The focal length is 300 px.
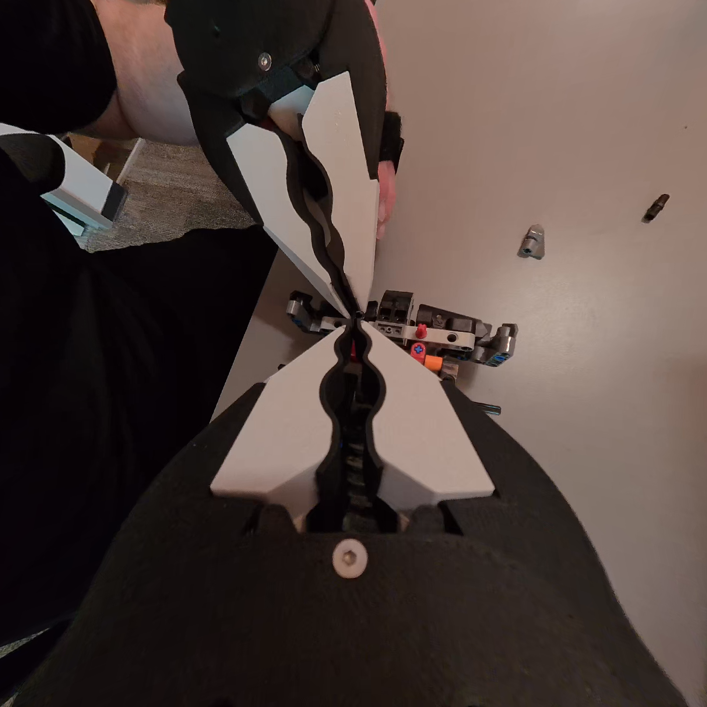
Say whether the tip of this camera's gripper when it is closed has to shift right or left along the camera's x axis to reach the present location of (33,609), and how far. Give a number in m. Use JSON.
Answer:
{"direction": "left", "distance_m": 0.220}

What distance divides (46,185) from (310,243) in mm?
388

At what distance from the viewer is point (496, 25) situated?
9.42 inches

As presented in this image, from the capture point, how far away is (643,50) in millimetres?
207

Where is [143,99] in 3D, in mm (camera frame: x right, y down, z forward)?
(-182, -221, 258)

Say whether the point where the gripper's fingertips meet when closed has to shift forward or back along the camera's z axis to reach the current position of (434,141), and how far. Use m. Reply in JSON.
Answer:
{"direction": "forward", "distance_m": 0.078}

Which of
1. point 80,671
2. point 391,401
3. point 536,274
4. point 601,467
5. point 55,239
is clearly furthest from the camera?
point 55,239

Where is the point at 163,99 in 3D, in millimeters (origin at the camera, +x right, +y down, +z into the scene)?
(-162, -217, 254)

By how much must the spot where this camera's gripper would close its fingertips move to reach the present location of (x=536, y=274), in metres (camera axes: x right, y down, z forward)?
(0.118, -0.037, 0.040)

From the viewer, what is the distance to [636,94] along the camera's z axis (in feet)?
0.66

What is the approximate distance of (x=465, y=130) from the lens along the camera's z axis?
0.23 m

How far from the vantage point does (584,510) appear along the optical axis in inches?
6.32

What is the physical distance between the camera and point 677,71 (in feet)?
0.65

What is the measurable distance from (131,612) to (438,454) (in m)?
0.06

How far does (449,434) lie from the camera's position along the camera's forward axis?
0.08 m

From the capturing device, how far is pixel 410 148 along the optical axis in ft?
0.77

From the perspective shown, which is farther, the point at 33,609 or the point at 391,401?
the point at 33,609

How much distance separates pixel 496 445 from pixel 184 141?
380 millimetres

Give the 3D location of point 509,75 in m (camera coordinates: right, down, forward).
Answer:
(0.119, -0.213, 0.227)

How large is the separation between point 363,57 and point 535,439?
0.20m

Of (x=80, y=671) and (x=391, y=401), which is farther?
(x=391, y=401)

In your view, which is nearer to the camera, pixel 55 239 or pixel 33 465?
pixel 33 465

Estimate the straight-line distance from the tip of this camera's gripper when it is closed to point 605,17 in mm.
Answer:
305

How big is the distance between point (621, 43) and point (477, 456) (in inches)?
12.85

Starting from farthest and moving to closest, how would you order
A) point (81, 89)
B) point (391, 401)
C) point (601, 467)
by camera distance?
point (81, 89)
point (601, 467)
point (391, 401)

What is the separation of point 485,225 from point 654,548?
0.21m

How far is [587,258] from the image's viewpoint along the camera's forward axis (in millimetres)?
187
